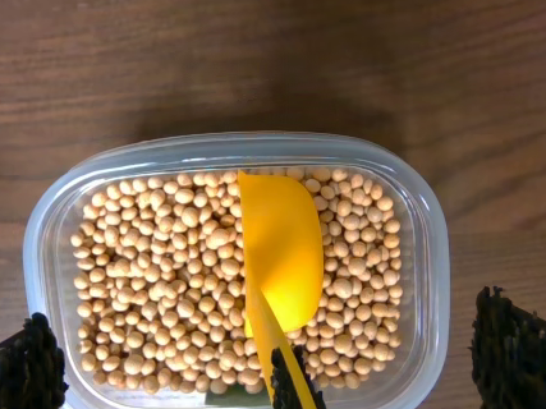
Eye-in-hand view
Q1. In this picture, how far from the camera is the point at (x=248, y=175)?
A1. The point at (x=248, y=175) sits about 16.0 cm away.

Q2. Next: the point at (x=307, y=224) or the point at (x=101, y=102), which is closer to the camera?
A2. Pretty sure it's the point at (x=307, y=224).

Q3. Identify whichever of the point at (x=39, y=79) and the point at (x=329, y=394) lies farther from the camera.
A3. Probably the point at (x=39, y=79).

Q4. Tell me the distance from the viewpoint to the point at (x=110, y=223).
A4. Approximately 16.9 cm.

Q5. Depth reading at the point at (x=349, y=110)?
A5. That's 21.8 cm.

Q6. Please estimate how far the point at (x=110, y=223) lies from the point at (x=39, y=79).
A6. Straight line: 10.2 cm.

